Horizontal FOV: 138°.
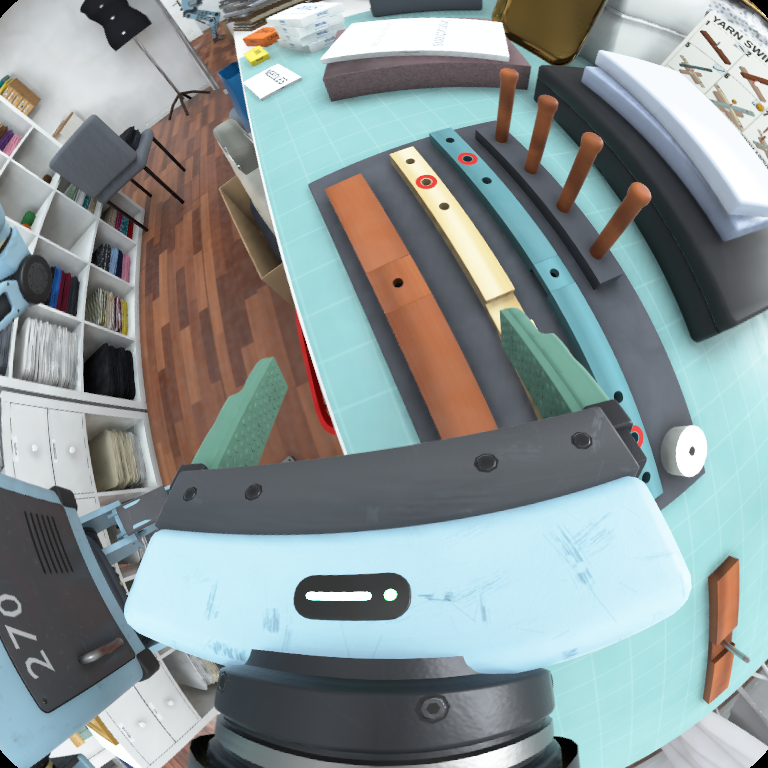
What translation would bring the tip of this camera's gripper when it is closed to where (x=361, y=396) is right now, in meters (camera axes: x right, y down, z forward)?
(-0.021, 0.028, 0.135)

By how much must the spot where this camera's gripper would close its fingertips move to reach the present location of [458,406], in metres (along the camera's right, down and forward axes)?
(0.057, 0.034, 0.094)

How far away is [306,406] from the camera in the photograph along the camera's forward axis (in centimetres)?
111.5

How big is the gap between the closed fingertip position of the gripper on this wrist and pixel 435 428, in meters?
0.13

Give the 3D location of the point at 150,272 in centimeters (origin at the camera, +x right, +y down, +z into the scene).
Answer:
(-133.0, -63.5, 140.7)

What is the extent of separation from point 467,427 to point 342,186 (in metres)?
0.28

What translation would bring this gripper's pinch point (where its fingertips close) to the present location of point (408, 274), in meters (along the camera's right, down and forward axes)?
(0.020, -0.080, 0.118)

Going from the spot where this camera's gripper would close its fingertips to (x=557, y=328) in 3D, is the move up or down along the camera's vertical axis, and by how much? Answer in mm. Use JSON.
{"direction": "up", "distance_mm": 34}

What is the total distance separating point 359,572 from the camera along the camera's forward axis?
0.04 metres

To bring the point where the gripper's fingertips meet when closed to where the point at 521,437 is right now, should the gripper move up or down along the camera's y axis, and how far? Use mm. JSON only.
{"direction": "down", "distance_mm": 27}

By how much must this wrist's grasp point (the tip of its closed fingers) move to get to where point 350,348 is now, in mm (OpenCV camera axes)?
(-32, -17, 143)

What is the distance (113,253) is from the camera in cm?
127.4

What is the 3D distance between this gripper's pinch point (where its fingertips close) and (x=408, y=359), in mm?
108

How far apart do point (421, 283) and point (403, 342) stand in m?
0.06

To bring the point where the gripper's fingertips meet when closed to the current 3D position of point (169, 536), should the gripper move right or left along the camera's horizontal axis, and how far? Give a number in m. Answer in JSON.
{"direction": "left", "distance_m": 0.051}

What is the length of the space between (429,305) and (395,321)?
0.104 ft

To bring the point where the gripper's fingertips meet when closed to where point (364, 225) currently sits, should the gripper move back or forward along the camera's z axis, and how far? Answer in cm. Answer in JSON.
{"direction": "forward", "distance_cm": 13.4}

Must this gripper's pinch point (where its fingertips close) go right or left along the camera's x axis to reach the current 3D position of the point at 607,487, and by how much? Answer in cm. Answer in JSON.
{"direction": "right", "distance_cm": 3.8}

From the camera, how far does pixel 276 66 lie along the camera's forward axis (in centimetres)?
42.7

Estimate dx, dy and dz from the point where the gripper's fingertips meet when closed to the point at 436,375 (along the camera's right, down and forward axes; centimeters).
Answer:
(4.0, 1.0, 10.0)
